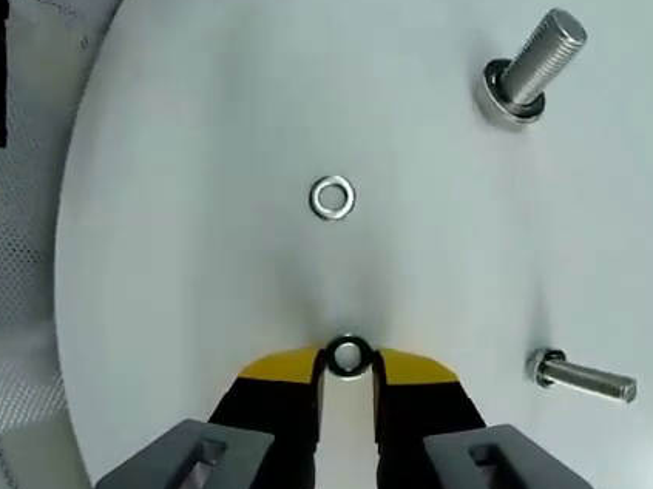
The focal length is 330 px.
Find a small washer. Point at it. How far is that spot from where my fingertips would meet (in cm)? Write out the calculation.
Where the fingertips would meet: at (345, 357), depth ≈ 12.5 cm
Small washer: at (332, 215), depth ≈ 13.1 cm
Ahead = object depth - fingertip depth = 13.1 - 12.5 = 0.6 cm
Right of the fingertips ≈ -0.5 cm
Down from the fingertips ≈ -5.9 cm
Total distance = √(ahead² + right² + down²) = √(0.6² + (-0.5)² + (-5.9)²) = 6.0 cm
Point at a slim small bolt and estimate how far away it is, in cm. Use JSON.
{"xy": [551, 369], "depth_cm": 10.4}
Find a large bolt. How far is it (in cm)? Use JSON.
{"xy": [511, 85], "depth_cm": 12.1}
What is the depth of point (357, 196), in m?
0.133
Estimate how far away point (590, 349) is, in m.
0.116
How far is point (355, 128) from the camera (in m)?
0.140
